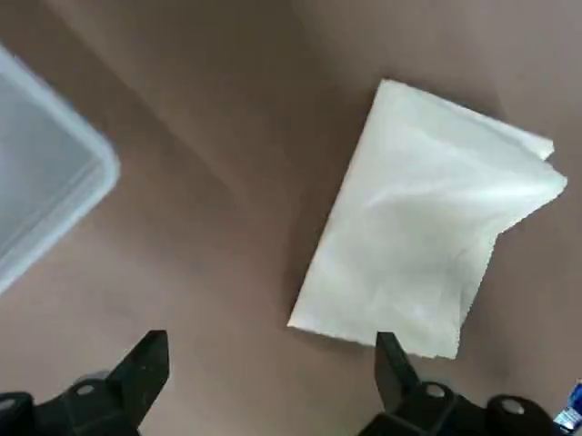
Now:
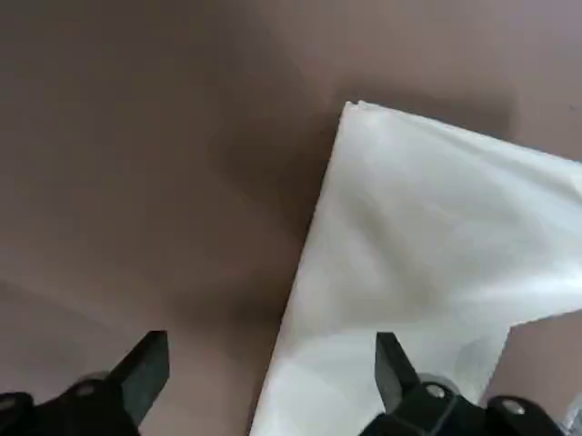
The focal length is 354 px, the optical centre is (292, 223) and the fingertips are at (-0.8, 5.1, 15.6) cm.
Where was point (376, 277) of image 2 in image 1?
[400, 184]
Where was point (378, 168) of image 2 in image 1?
[402, 121]
